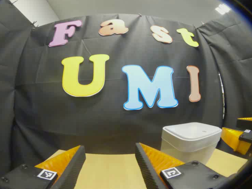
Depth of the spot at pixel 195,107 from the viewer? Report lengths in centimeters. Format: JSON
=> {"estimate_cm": 82.9}
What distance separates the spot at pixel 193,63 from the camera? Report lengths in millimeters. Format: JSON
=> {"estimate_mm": 887}
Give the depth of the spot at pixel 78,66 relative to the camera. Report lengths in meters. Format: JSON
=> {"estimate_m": 0.706}
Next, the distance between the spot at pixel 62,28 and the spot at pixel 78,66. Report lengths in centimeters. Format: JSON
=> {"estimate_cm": 57.1}
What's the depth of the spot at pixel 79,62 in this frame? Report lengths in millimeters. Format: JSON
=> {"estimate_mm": 709}
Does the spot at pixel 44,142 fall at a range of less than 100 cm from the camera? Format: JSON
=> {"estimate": true}
